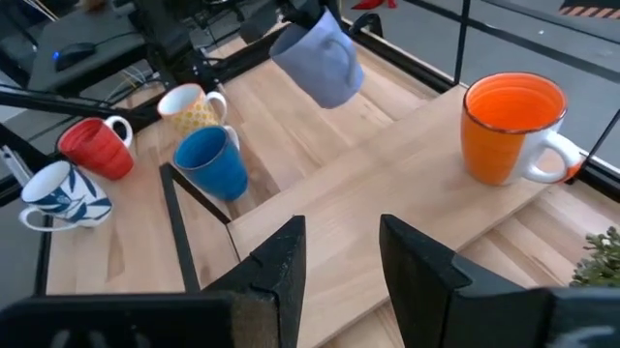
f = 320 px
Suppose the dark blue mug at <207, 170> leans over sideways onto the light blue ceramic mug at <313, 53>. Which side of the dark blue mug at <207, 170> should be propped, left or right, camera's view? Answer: Right.
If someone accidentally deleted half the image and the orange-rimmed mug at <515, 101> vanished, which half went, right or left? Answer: Right.
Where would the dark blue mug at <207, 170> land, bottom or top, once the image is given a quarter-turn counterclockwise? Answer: Bottom.
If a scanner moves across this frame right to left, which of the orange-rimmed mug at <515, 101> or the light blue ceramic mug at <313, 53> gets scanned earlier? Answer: The orange-rimmed mug.
